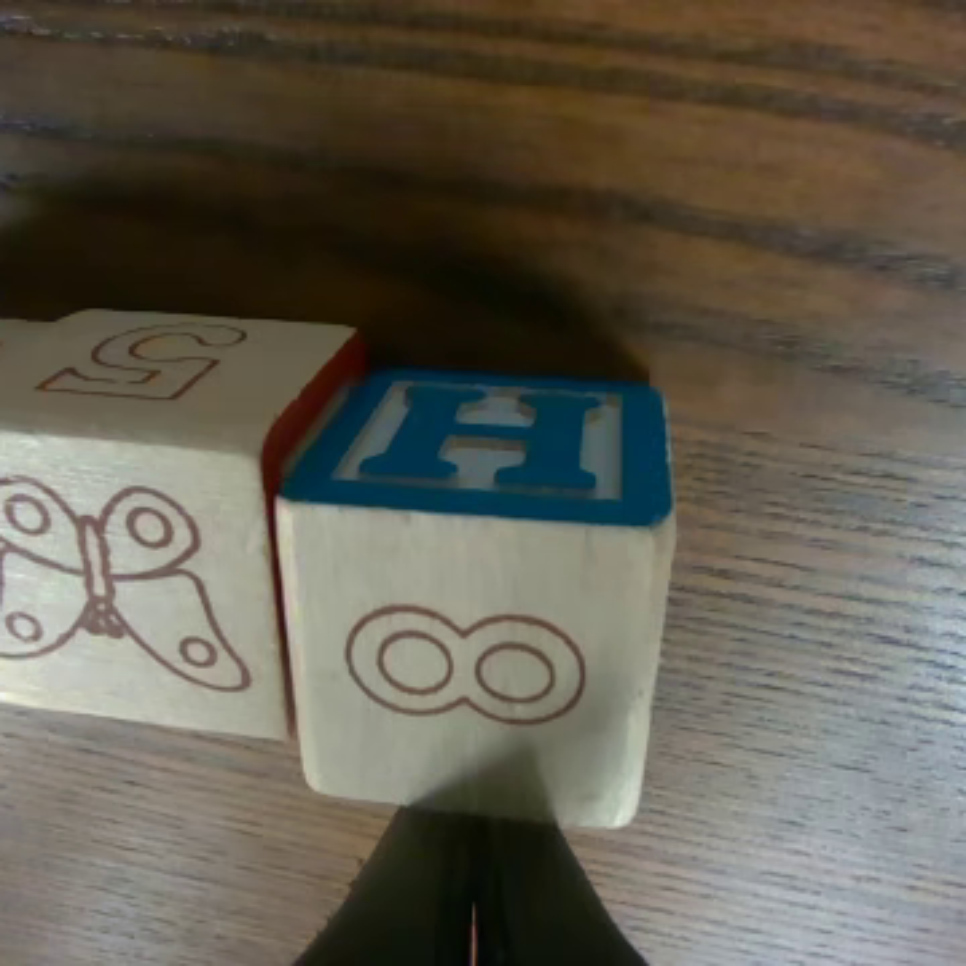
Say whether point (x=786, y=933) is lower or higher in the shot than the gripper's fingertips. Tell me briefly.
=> Point (x=786, y=933) is lower in the shot.
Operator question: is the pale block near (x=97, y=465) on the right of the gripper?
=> No
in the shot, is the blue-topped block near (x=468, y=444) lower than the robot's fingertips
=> No.
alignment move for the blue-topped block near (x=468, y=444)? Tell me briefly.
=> Slide 0 mm to the right and 43 mm up.
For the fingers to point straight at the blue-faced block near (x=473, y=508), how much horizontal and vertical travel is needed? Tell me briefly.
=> Jog 1 mm to the right and 43 mm up.
